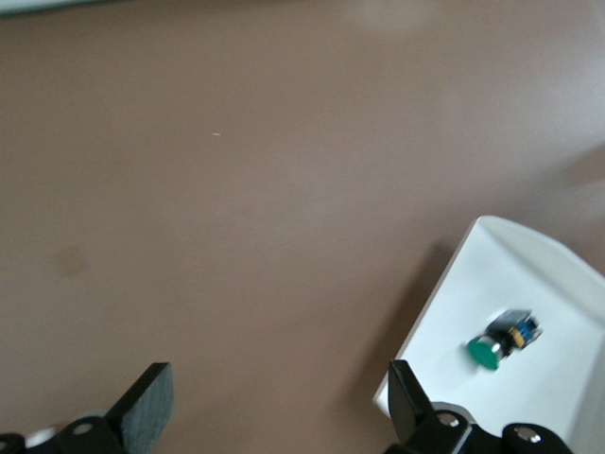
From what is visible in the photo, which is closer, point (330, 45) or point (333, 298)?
point (333, 298)

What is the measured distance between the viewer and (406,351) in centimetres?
42.4

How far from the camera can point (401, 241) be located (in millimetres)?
509

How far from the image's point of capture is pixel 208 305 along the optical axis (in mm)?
426

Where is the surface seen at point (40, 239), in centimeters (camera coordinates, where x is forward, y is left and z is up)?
(38.9, 28.4, -0.9)

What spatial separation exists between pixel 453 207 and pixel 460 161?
0.077 meters

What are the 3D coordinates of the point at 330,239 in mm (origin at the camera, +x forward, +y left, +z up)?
(481, -33, -11)

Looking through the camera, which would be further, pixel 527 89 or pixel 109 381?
pixel 527 89

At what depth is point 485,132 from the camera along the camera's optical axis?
1.908 ft

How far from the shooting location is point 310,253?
1.543ft

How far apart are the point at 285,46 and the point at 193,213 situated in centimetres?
26.7

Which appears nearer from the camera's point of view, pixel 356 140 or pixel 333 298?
pixel 333 298

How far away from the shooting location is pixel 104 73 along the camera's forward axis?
434 millimetres

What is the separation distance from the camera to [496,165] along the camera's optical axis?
57.7 cm

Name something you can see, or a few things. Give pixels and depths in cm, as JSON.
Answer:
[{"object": "button", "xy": [502, 343], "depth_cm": 45.7}]

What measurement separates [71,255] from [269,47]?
14.24 inches

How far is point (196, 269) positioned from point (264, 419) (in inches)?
7.54

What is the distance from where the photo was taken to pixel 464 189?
1.812ft
